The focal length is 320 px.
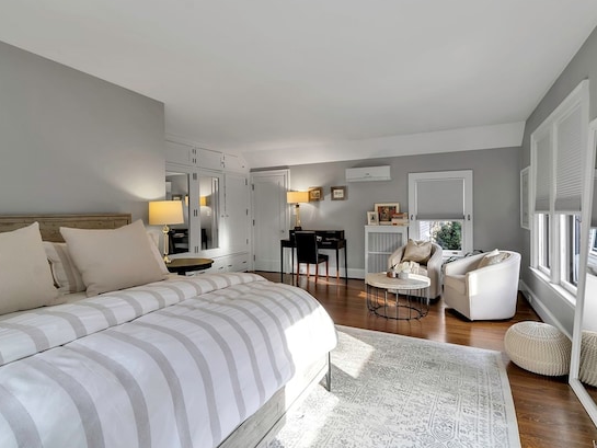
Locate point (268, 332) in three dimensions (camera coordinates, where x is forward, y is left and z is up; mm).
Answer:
(1525, 139, -518)

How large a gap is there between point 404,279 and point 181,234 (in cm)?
351

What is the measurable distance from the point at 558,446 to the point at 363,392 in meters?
1.05

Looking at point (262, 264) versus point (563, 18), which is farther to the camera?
point (262, 264)

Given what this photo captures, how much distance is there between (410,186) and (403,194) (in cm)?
17

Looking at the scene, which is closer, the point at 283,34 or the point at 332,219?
the point at 283,34

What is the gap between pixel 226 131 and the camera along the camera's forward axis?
485cm

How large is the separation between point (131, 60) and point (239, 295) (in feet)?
7.06

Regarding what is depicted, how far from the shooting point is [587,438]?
164 centimetres

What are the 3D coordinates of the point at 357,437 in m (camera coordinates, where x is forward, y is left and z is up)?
(1.70, -0.32, -1.15)

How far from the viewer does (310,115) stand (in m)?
4.08

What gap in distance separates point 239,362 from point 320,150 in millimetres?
5036

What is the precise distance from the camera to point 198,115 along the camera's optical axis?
159 inches

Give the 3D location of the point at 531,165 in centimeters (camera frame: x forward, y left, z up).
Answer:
(394, -295, 73)

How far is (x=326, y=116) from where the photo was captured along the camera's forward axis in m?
4.12

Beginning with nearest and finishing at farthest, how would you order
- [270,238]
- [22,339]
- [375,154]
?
[22,339] → [375,154] → [270,238]

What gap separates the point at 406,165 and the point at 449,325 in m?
2.99

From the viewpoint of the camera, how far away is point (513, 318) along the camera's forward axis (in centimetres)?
354

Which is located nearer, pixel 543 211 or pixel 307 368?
pixel 307 368

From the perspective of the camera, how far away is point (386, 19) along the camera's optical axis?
2.07 meters

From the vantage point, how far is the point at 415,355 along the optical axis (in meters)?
2.65

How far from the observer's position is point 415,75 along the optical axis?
289 centimetres

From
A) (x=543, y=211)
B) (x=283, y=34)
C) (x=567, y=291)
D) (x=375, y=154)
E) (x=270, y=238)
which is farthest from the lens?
(x=270, y=238)
